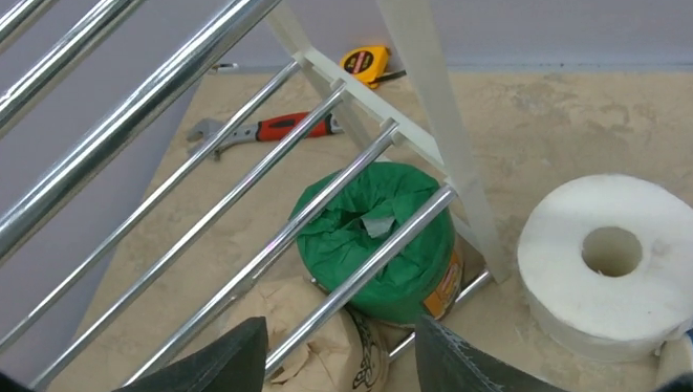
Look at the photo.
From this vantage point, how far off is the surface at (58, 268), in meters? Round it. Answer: 0.58 meters
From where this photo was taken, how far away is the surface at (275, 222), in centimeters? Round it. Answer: 54 centimeters
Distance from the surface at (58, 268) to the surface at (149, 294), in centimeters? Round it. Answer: 13 centimeters
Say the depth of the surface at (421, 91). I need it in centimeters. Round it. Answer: 18 centimeters
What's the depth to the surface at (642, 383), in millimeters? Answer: 334 millimeters
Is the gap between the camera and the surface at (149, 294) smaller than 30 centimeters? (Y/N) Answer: N
